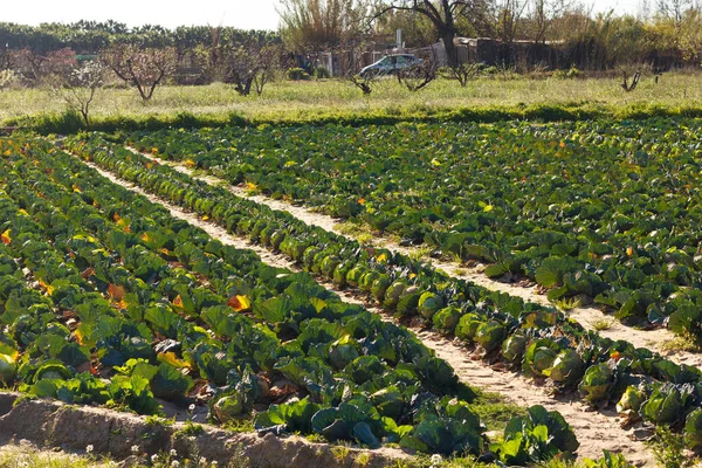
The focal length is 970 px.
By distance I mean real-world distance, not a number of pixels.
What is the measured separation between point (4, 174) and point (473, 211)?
27.6ft

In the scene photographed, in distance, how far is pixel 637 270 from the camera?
27.6 feet

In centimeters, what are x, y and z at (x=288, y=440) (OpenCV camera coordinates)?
(-32, 107, 501)

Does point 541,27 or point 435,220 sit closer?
point 435,220

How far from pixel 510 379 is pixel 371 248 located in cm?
346

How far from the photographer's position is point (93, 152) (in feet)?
65.0

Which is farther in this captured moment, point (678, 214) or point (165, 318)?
point (678, 214)

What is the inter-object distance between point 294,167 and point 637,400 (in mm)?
11338

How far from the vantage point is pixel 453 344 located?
294 inches

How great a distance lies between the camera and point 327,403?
215 inches

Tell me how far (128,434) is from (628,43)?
44.0m

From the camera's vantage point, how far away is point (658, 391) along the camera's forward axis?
5566mm

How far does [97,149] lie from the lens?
790 inches

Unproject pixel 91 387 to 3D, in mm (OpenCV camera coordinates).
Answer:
(-1555, 923, 5797)

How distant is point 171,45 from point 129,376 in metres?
57.7

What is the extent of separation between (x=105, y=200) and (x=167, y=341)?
21.5 feet

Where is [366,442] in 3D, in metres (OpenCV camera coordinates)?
(0.08, 1.07, 4.96)

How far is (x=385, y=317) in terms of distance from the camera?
8297 millimetres

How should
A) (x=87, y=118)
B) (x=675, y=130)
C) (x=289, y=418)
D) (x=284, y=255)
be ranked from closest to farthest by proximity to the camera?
1. (x=289, y=418)
2. (x=284, y=255)
3. (x=675, y=130)
4. (x=87, y=118)

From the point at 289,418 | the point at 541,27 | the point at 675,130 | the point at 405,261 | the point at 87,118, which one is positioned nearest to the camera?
the point at 289,418

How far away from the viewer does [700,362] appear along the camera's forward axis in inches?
270

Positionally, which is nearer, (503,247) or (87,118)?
(503,247)

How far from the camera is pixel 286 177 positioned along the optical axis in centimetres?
1545
